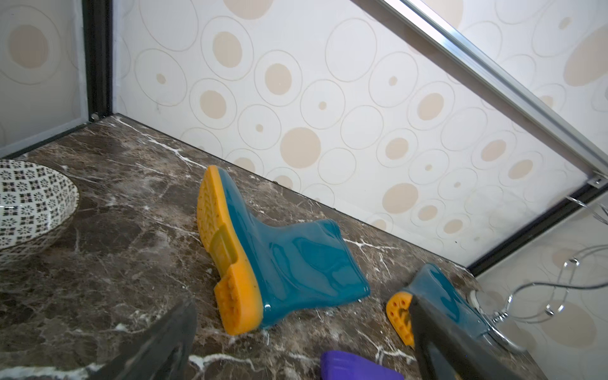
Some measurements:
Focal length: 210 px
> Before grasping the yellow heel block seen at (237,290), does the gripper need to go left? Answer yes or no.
Yes.
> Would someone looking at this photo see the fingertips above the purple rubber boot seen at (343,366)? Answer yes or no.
Yes.
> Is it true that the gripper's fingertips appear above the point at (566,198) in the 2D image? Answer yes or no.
No.
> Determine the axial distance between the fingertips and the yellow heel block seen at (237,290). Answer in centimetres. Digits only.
10.5
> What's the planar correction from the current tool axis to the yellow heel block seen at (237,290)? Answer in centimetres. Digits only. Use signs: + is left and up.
7.2, -11.8
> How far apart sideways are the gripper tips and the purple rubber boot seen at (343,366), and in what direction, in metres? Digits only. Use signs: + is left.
-0.051
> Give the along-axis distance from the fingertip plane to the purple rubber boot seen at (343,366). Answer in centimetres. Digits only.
7.7
